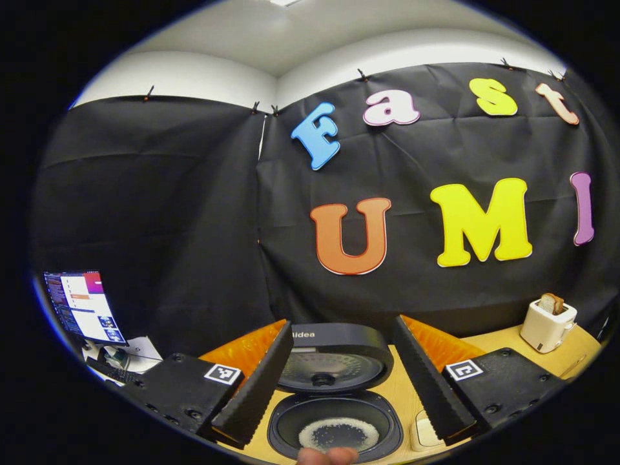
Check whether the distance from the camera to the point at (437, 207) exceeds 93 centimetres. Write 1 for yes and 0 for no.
0
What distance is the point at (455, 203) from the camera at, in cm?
About 49.6 centimetres
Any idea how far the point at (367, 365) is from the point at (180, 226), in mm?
About 804 millimetres
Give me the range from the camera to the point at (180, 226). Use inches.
About 27.8 inches
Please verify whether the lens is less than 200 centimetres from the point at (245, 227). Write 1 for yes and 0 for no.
1
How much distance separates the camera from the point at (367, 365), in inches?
About 9.1 inches
